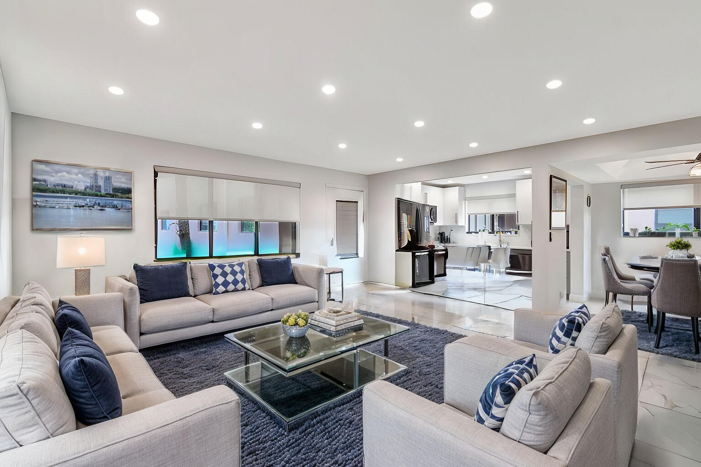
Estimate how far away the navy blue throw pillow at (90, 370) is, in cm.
121.0
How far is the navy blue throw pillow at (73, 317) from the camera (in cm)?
198.7
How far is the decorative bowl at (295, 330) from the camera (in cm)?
269.9
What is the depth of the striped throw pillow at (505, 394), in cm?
115.5
